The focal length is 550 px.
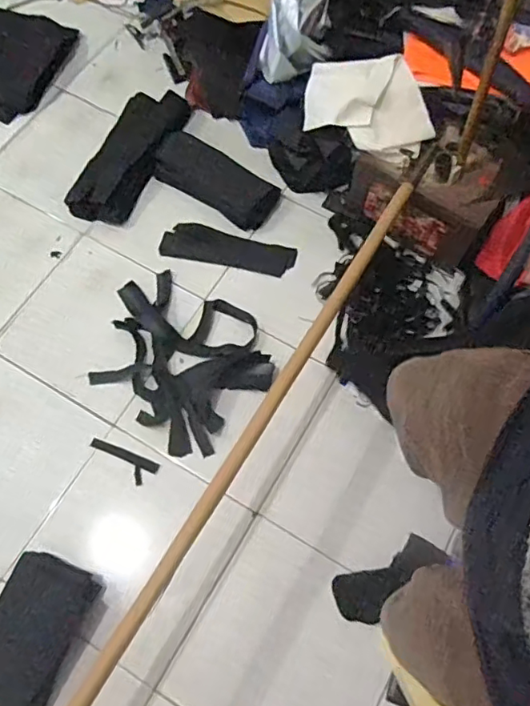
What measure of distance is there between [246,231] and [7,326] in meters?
0.68

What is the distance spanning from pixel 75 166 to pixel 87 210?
0.572 feet

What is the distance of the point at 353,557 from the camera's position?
1202mm

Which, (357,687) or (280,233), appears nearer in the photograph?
(357,687)

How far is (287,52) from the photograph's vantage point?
135.1 cm

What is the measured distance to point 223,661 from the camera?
1.13 m

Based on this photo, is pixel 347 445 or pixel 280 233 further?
pixel 280 233

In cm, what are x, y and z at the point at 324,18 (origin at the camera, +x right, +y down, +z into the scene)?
(15.2, -85.0, 139.3)

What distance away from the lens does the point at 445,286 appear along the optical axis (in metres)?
1.45

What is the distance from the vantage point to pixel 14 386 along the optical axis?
1333mm

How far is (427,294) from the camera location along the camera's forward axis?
1443 mm

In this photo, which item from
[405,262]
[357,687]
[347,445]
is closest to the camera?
[357,687]

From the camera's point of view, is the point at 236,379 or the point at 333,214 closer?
the point at 236,379

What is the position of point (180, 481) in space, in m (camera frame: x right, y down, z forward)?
(-0.195, 0.297, 1.269)

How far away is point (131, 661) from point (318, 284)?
97.4 cm

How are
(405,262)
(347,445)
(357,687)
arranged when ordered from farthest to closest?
(405,262) → (347,445) → (357,687)

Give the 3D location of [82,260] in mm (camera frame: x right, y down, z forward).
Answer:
(-489, -247, 1466)

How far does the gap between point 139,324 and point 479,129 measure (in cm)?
96.0

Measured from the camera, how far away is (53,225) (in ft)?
4.92

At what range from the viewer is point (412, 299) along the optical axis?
1438 mm

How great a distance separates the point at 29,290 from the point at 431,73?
1.20m

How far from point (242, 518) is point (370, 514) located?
288 millimetres

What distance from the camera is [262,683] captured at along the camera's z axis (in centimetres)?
112.1
